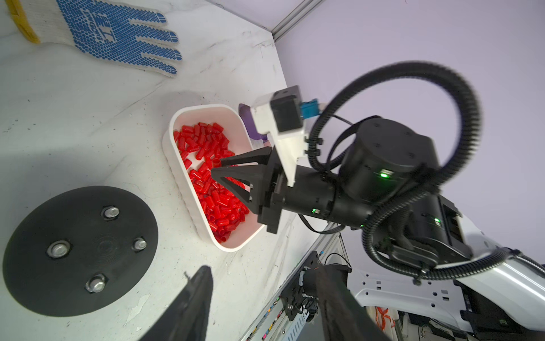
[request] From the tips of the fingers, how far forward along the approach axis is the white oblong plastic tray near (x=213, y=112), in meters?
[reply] approximately 0.326 m
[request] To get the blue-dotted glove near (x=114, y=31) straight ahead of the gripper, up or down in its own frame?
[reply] up
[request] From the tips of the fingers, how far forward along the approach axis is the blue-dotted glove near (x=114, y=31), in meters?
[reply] approximately 0.315 m
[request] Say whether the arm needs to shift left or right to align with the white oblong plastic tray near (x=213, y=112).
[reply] left
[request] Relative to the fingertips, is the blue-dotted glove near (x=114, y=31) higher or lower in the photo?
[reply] higher
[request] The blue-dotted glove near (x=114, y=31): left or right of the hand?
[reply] left
